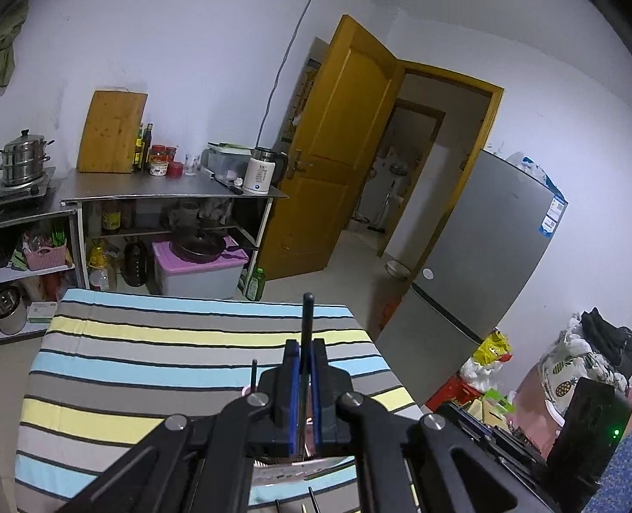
Which is nearer to us in this shot, the spot at pixel (x=211, y=268) or the spot at pixel (x=281, y=239)?

the spot at pixel (x=211, y=268)

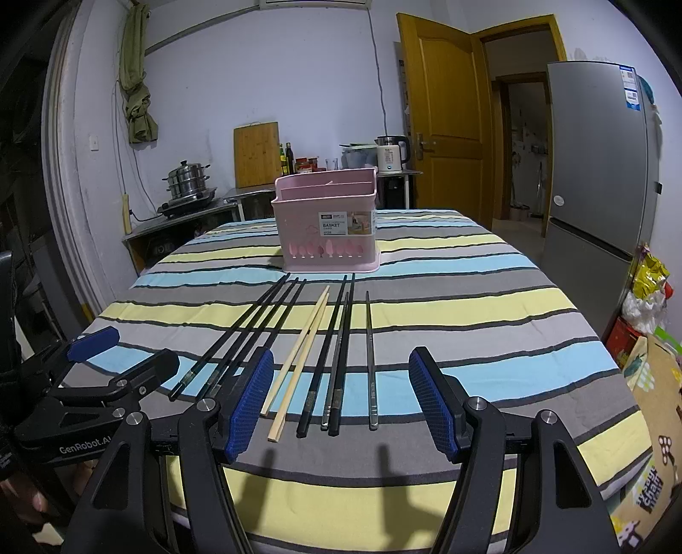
Which is nearer to us in this shot, the spot at pixel (x=340, y=204) or the spot at pixel (x=150, y=102)?

the spot at pixel (x=340, y=204)

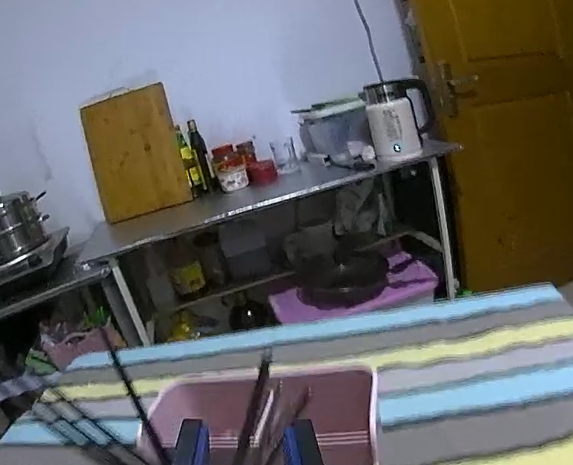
Which is nearer to us in this shot, the spot at pixel (x=518, y=316) or the spot at pixel (x=489, y=25)?

the spot at pixel (x=518, y=316)

